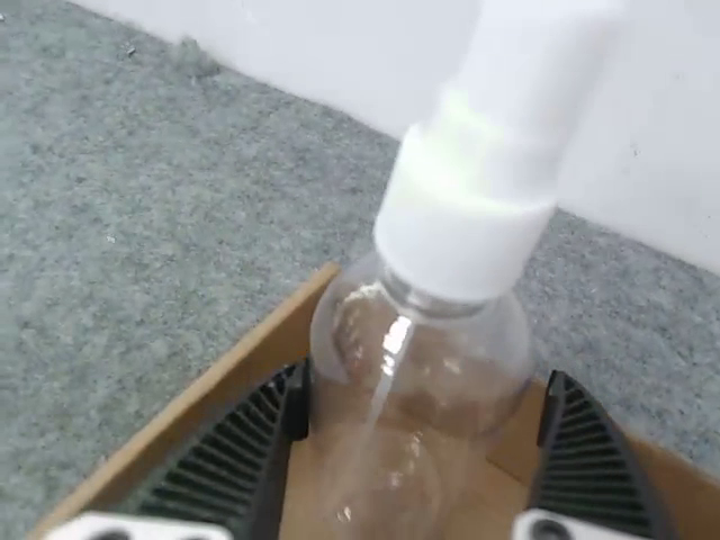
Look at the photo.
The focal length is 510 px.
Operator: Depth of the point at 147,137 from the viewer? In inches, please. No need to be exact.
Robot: Somewhere near 11 inches.
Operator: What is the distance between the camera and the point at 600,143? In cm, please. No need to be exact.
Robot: It's 24 centimetres away.
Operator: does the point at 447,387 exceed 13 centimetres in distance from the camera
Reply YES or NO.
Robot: NO
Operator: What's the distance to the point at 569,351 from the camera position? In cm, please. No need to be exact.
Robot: It's about 22 centimetres away.
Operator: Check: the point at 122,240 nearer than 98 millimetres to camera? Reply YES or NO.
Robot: NO
